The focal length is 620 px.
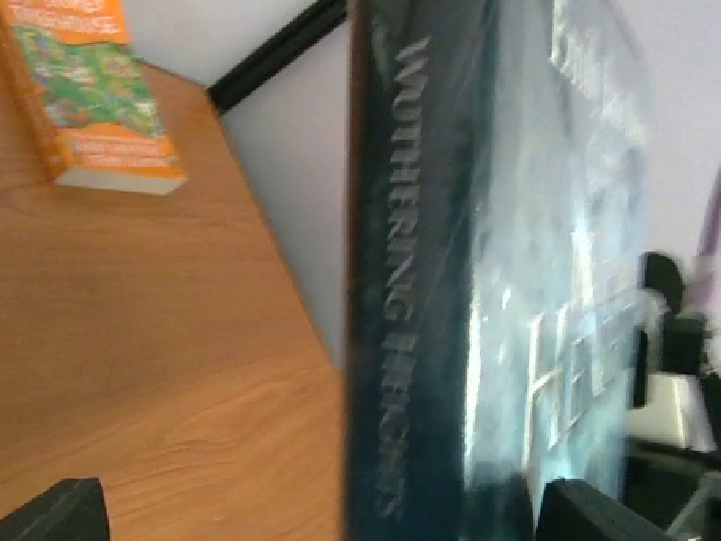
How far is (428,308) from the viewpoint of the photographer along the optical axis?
7.1 cm

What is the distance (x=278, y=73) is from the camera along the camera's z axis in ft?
2.598

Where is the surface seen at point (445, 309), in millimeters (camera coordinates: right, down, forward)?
(10, 5, 71)

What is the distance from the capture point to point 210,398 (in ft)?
1.585

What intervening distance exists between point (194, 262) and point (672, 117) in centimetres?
48.4

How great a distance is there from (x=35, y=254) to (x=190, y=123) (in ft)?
1.052

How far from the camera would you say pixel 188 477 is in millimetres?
421

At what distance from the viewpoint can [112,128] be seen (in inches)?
19.80

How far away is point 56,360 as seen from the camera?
0.373 metres

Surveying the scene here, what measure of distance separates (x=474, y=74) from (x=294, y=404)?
539 millimetres

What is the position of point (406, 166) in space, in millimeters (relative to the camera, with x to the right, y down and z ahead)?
(5, -12, 72)

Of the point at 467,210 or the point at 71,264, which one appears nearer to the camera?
the point at 467,210

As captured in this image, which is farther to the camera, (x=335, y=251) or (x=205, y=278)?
(x=335, y=251)

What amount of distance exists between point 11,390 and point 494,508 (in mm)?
340

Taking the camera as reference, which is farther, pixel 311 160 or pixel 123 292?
pixel 311 160

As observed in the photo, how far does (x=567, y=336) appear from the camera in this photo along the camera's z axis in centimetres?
10.9

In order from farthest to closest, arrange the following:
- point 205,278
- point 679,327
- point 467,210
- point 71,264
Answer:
point 205,278 > point 71,264 > point 679,327 > point 467,210

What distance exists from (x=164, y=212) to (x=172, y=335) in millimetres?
132

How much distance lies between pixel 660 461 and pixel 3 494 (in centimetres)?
31.0

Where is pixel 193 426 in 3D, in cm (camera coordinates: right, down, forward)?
(-12.5, 11.7, 45.0)

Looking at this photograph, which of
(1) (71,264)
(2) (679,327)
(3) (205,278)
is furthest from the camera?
(3) (205,278)

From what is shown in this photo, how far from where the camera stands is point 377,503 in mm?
73

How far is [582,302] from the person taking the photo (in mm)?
119
